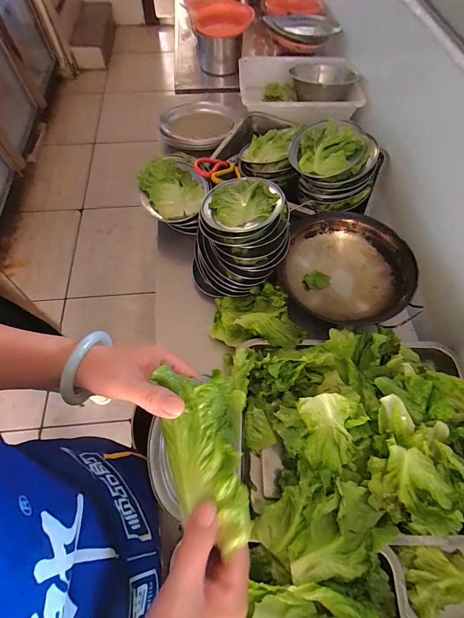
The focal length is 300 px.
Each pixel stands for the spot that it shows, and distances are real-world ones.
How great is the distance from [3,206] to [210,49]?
1.547m

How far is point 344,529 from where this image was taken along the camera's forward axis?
1.285 feet

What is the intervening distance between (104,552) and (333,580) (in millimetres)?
281

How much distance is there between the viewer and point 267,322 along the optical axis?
533mm

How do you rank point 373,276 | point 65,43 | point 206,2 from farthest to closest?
point 65,43
point 206,2
point 373,276

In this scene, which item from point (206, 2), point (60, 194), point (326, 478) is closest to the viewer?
point (326, 478)

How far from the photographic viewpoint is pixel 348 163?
0.623 meters

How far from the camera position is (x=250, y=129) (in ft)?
2.819

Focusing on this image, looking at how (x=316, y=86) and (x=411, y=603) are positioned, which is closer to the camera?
(x=411, y=603)

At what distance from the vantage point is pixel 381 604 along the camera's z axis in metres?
0.369

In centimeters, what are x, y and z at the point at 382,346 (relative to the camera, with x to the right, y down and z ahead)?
(25.4, 6.4, 51.0)

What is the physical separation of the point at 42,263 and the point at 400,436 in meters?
1.924

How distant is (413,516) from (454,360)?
265mm

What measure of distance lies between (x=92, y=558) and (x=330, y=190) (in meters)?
0.703

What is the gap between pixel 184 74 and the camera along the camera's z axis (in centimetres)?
109.4

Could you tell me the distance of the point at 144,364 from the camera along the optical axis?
11.18 inches

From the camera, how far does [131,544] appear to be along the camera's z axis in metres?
0.311

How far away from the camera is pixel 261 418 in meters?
0.500

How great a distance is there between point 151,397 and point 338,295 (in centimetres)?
46.7

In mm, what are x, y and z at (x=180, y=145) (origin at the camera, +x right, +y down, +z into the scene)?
(-137, -429, 792)

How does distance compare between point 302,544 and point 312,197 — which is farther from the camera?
point 312,197

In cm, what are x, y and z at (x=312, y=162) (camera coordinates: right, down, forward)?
(17.1, -31.0, 63.6)

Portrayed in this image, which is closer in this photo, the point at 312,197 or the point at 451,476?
the point at 451,476
